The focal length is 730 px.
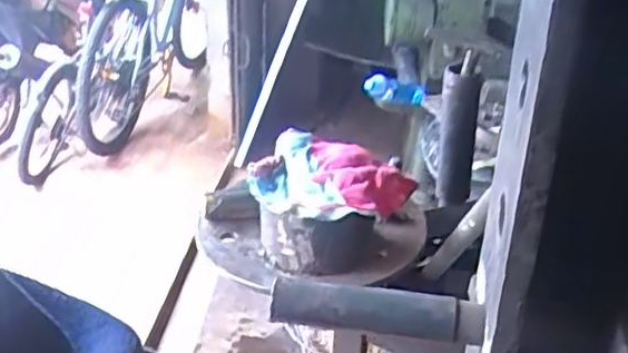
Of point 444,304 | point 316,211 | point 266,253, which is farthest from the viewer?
point 266,253

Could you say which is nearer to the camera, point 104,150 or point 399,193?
point 399,193

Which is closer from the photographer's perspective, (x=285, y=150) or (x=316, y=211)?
(x=316, y=211)

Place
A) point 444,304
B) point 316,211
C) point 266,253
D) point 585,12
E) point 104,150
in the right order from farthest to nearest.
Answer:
point 104,150
point 266,253
point 316,211
point 444,304
point 585,12

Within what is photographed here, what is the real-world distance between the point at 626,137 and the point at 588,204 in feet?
0.295

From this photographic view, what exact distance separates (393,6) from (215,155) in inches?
42.46

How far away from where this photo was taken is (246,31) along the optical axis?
2890 mm

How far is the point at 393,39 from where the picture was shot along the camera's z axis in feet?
7.926

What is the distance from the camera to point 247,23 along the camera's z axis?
2.862 meters

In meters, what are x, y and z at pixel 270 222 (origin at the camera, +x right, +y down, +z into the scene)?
(-0.041, 0.042, 0.673)

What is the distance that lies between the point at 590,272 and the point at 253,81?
7.198 feet

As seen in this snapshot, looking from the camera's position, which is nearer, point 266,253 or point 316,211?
point 316,211

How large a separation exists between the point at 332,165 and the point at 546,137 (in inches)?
12.33

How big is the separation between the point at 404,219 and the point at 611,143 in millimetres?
266

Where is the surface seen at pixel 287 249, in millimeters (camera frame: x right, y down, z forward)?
(-25, 69, 689)

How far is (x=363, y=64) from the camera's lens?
2.621 m

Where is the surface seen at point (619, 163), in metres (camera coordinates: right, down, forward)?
(0.247, -0.011, 0.585)

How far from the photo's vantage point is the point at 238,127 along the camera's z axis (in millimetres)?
2789

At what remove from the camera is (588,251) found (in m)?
0.672

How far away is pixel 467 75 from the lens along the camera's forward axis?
2.657 feet

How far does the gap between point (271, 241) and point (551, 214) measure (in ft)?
0.845

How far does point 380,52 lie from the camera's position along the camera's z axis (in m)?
2.558

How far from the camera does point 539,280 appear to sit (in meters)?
0.700
